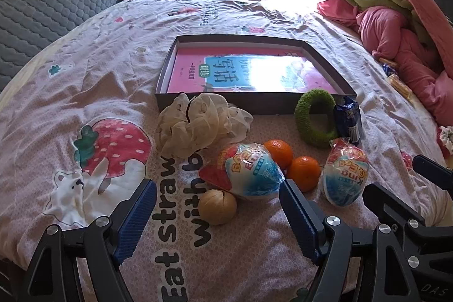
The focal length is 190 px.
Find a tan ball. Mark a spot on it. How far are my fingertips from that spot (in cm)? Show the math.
Where the fingertips would meet: at (219, 180), depth ≈ 13.1 cm
Tan ball: at (218, 207), depth ≈ 14.7 cm
Forward = object depth − fingertip depth = 14.7 − 13.1 = 1.6 cm
Right of the fingertips ≈ -0.1 cm
Down from the fingertips ≈ 2.7 cm
Straight-line distance = √(forward² + right² + down²) = √(1.6² + (-0.1)² + 2.7²) = 3.1 cm
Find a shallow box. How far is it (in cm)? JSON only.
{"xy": [265, 103], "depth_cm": 24.6}
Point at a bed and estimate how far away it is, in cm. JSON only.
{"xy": [66, 91], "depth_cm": 27.3}
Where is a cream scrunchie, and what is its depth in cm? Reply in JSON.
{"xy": [198, 124], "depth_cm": 17.3}
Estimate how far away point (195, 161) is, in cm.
20.7
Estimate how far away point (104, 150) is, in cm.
19.8
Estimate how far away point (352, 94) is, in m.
0.24
